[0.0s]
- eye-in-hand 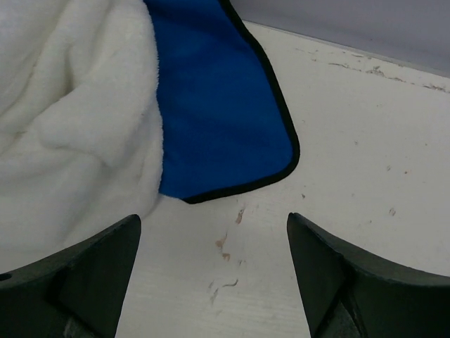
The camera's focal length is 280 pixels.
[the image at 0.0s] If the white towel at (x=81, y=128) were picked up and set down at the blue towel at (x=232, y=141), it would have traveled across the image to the right.
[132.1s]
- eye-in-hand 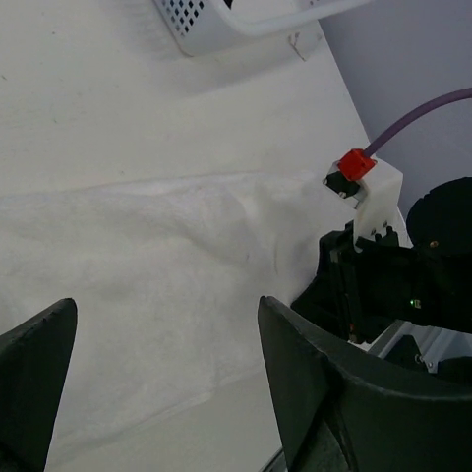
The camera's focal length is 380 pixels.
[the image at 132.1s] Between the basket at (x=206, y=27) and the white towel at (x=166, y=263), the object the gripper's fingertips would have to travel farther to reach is the basket.
